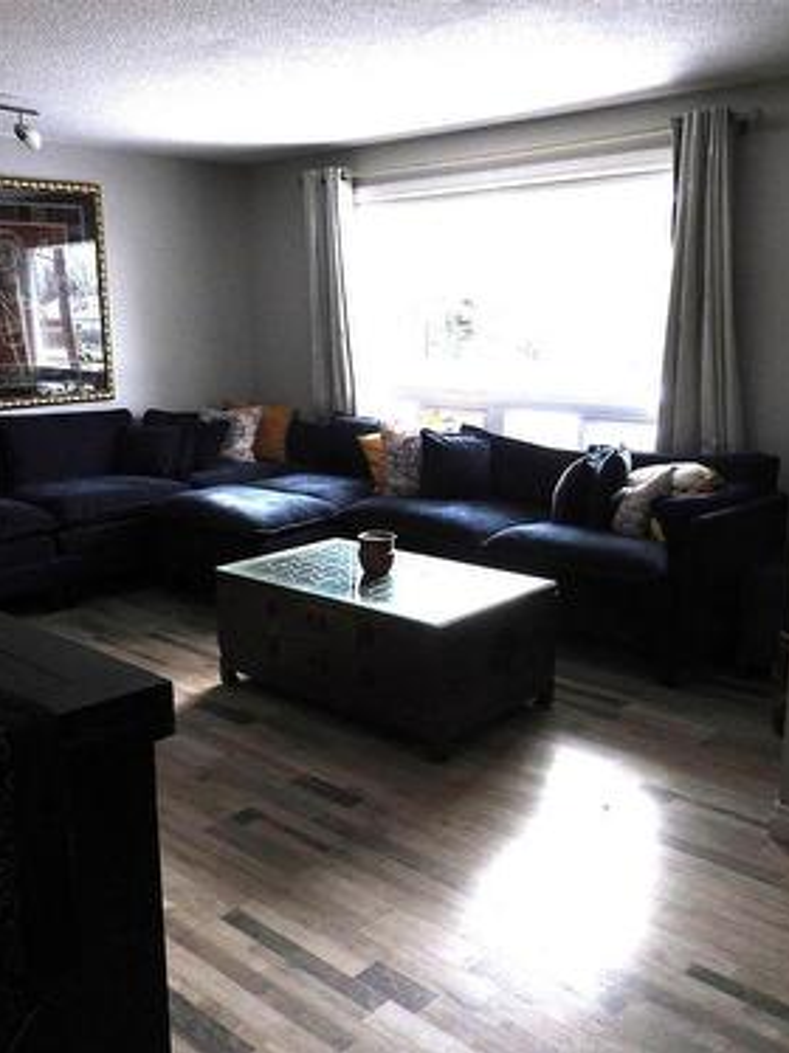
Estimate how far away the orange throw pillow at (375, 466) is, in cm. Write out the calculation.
Edge pixels: (370, 432), (385, 492)
Actual span ≈ 32.7 cm
Span in the image = √((385 - 370)² + (492 - 432)²) = 62 px
Focal length ≈ 990 px
Depth = focal length · actual span / span in the image = 990 · 32.7 / 62 = 522.1 cm
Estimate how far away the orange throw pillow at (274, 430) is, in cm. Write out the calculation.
Edge pixels: (278, 404), (269, 462)
Actual span ≈ 35.0 cm
Span in the image = √((278 - 269)² + (462 - 404)²) = 59 px
Depth = focal length · actual span / span in the image = 990 · 35.0 / 59 = 587.3 cm
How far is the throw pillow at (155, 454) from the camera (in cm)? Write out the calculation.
Edge pixels: (122, 451), (182, 451)
Actual span ≈ 33.5 cm
Span in the image = 182 - 122 = 60 px
Depth = focal length · actual span / span in the image = 990 · 33.5 / 60 = 552.8 cm
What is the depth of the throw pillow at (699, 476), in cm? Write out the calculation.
Edge pixels: (672, 478), (721, 478)
Actual span ≈ 20.0 cm
Span in the image = 721 - 672 = 49 px
Depth = focal length · actual span / span in the image = 990 · 20.0 / 49 = 404.1 cm
